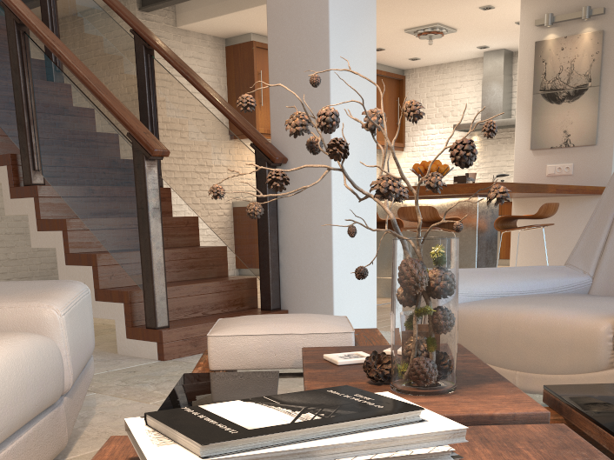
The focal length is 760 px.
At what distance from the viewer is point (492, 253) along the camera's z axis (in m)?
6.38

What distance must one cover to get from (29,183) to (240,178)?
4.02ft

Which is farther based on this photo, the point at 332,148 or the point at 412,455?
the point at 332,148

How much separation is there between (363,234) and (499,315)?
7.84ft

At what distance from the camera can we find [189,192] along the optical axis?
5.08m

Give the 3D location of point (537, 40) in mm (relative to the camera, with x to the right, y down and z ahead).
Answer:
(2248, -1795, 8048)

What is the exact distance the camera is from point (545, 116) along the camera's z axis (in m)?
7.95

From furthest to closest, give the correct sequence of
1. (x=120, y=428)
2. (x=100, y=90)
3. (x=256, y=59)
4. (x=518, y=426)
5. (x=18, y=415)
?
(x=256, y=59)
(x=100, y=90)
(x=120, y=428)
(x=18, y=415)
(x=518, y=426)

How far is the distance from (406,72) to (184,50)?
403 centimetres

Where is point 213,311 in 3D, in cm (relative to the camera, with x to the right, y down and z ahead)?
(-55, 48, 450)

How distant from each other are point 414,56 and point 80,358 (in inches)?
375

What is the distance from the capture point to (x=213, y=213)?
16.2ft

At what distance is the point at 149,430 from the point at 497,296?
1.91 m

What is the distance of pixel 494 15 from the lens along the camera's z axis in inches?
359

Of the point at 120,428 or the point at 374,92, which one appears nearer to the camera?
the point at 120,428

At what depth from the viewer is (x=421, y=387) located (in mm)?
1318

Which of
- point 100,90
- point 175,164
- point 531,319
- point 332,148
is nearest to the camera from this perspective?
point 332,148

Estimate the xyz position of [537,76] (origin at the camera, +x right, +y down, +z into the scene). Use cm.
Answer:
(227, -146, 801)

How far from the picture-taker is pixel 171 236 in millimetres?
4930

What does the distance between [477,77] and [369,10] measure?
711 cm

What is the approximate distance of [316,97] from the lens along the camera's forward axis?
14.7ft

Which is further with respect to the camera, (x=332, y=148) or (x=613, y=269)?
(x=613, y=269)

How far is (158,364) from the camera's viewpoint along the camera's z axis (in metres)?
3.78
